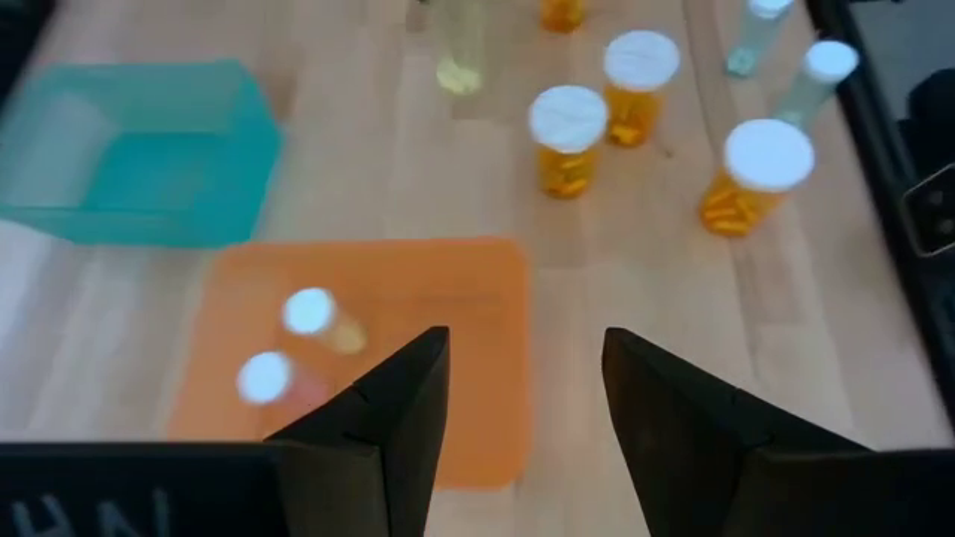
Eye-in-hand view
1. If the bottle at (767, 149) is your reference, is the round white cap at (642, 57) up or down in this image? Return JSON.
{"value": "up"}
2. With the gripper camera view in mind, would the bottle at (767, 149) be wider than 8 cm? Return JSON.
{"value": false}
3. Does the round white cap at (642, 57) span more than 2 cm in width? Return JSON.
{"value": true}
